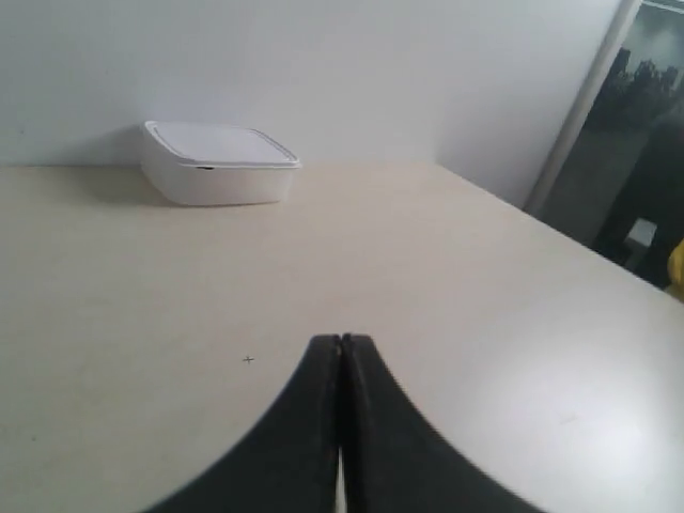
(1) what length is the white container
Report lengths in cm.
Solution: 19.9 cm
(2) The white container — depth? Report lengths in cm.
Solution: 60.8 cm
